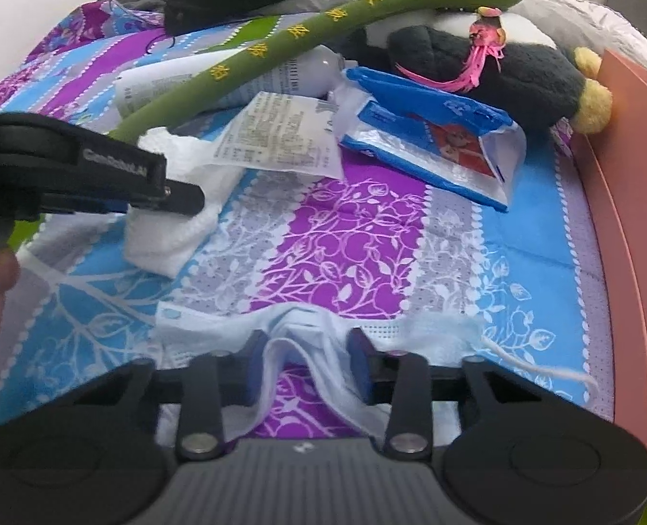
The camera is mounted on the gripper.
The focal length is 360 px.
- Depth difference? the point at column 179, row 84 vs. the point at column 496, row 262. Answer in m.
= 0.073
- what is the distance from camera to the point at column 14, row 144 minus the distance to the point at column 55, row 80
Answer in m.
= -0.329
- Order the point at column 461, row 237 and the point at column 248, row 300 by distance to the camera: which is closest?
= point at column 248, row 300
